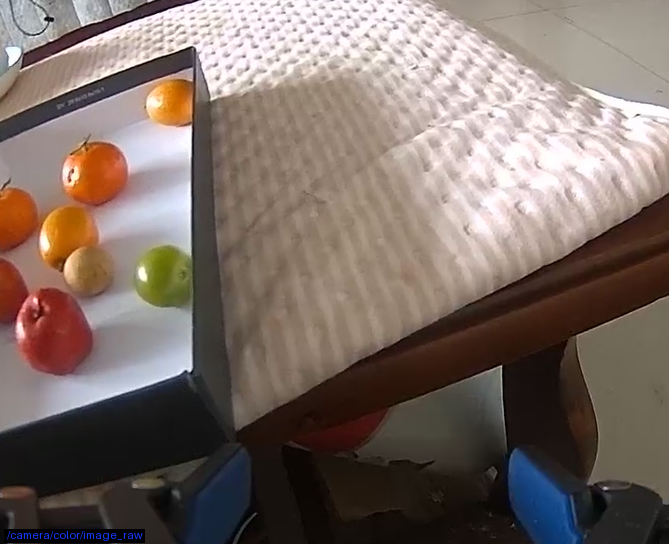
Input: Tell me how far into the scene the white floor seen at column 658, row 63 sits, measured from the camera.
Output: About 53.0 inches.
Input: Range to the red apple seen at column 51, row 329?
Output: I'd estimate 8.9 inches.
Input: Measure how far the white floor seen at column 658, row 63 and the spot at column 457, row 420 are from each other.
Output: Straight line: 51.2 inches.
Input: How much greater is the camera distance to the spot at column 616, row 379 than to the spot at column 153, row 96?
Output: Approximately 11.7 inches.
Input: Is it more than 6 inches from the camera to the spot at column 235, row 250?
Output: yes
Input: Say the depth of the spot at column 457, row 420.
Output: I'd estimate 19.4 inches.
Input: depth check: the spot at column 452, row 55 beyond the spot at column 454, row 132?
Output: yes
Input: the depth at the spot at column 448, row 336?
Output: I'd estimate 9.3 inches.
